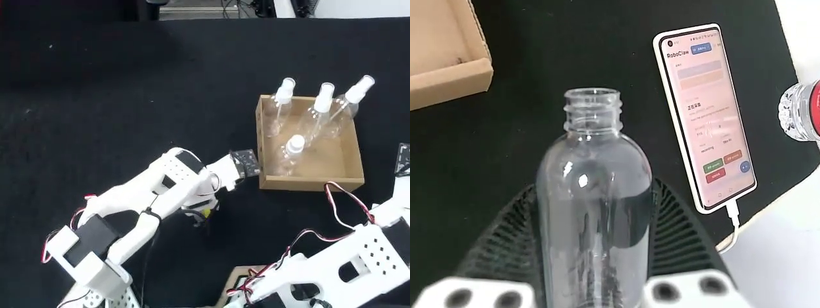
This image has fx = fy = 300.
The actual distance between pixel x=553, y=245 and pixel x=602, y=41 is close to 7 inches.
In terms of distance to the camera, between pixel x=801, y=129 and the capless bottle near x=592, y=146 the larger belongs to pixel x=801, y=129.
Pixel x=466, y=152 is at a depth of 8 inches.
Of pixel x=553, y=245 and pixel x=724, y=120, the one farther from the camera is pixel x=724, y=120.
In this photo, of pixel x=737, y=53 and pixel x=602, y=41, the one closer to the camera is pixel x=602, y=41.
